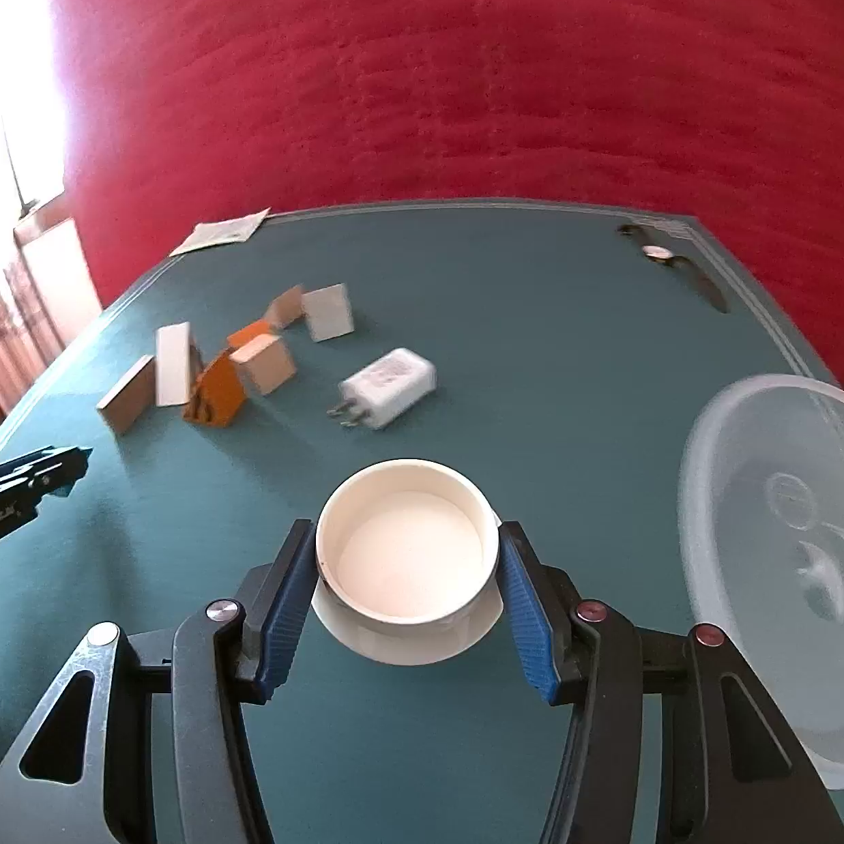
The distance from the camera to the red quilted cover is 52 centimetres.
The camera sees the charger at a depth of 23 centimetres.
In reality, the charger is 3 centimetres wide.
